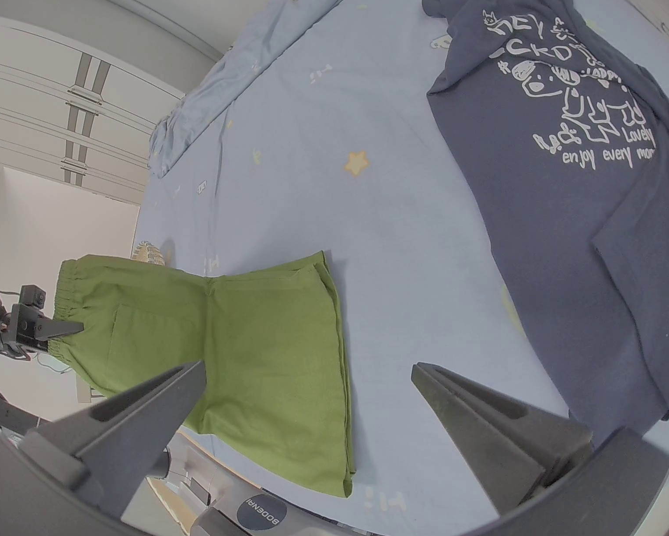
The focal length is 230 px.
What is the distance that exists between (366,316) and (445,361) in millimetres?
87

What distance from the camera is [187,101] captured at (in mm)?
652

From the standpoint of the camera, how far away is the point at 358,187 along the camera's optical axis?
10.31 inches

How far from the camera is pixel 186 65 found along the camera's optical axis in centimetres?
87.1

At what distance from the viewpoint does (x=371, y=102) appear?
26.8 cm

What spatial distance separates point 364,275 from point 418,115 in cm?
20.1

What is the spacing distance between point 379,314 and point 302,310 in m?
0.091

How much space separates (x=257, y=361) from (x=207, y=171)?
49.8 centimetres

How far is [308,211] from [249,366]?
9.08 inches

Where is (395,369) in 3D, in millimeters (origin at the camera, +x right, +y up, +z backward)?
(60, -97, -208)

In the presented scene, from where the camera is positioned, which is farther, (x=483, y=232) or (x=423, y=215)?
(x=423, y=215)

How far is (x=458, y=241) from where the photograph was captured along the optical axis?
19.6 centimetres

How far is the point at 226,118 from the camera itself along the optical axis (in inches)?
20.63

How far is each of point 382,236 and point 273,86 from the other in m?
0.463

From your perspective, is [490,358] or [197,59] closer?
[490,358]

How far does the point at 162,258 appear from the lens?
537mm

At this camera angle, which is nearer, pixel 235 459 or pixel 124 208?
pixel 235 459

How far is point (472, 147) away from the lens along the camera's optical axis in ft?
0.633

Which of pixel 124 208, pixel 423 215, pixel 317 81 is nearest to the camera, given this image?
pixel 423 215

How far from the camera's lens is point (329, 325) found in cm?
24.7

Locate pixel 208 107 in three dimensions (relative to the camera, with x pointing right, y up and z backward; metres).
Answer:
(-0.406, 0.537, -0.574)

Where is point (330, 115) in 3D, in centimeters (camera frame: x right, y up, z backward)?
(0.0, 23.2, -30.4)

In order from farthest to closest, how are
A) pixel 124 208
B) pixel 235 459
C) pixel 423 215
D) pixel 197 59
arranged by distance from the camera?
1. pixel 124 208
2. pixel 197 59
3. pixel 235 459
4. pixel 423 215
